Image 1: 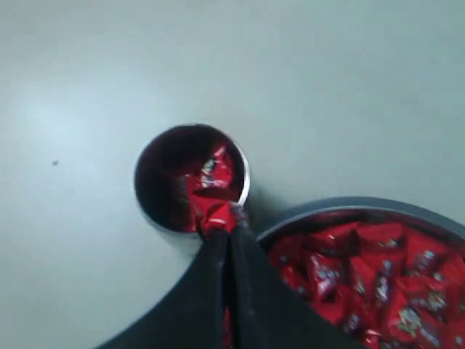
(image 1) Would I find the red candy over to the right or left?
right
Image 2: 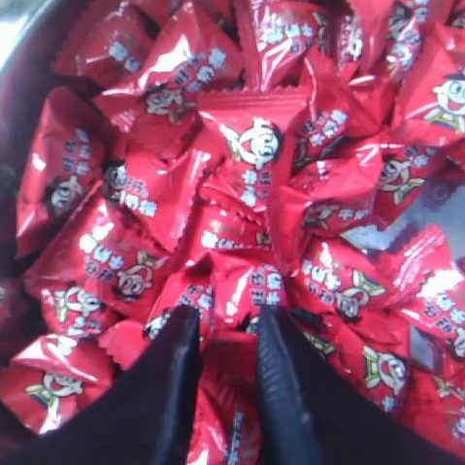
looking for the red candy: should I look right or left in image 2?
left
